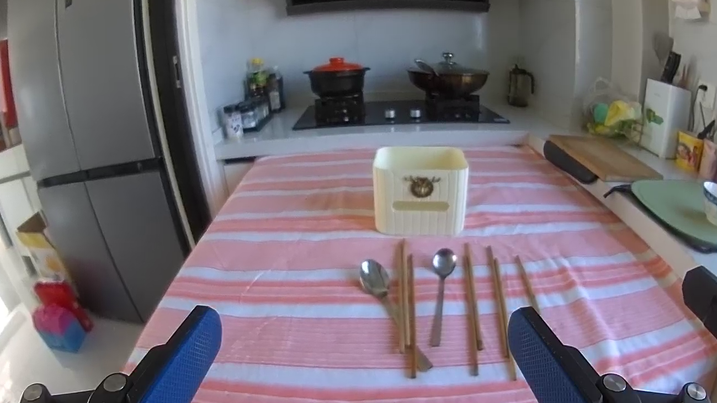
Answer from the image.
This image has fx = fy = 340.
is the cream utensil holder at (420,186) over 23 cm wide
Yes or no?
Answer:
no
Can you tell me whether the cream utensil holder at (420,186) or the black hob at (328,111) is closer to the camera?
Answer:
cream utensil holder
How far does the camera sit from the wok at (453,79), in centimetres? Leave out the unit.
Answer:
110
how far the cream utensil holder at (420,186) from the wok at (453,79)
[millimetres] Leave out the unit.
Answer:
726
